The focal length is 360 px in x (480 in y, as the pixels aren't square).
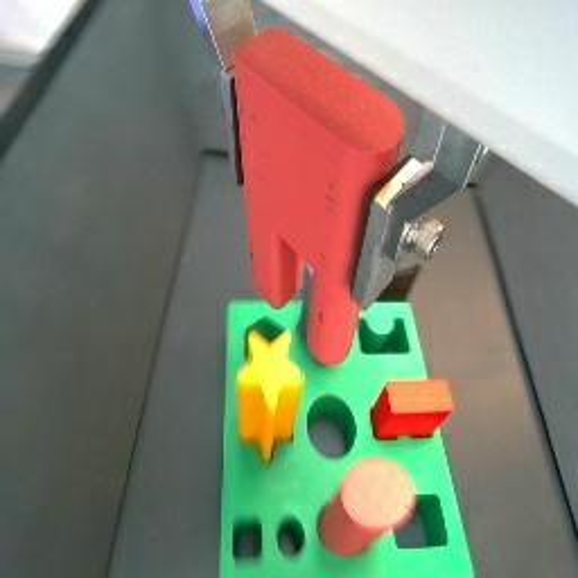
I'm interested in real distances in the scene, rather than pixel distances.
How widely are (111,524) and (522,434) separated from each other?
0.478 m

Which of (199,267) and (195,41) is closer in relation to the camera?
(199,267)

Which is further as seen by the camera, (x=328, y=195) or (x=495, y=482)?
(x=495, y=482)

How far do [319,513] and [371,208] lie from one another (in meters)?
0.281

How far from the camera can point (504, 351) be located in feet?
1.604

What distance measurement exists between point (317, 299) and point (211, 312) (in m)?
0.334

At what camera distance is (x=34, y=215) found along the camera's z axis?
1.176 feet

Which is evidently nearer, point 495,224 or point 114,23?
point 114,23

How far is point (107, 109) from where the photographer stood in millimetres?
466

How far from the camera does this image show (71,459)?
0.333m

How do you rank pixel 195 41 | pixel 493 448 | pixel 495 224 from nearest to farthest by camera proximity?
pixel 493 448 < pixel 495 224 < pixel 195 41

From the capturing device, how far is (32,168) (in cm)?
36.8

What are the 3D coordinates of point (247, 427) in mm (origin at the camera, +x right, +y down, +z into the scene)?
(-33, 98, 337)

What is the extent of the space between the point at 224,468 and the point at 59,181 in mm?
296

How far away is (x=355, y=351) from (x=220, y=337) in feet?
0.576

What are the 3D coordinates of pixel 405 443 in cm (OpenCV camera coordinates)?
(12.9, 12.0, 36.9)

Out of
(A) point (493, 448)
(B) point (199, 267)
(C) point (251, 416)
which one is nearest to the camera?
(C) point (251, 416)

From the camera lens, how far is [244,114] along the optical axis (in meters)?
0.141

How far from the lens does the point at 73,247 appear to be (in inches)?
15.13

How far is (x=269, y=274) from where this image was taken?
18.8 centimetres

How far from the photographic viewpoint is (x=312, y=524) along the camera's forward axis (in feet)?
1.076

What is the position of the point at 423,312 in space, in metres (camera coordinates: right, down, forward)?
(0.203, 0.023, 0.507)
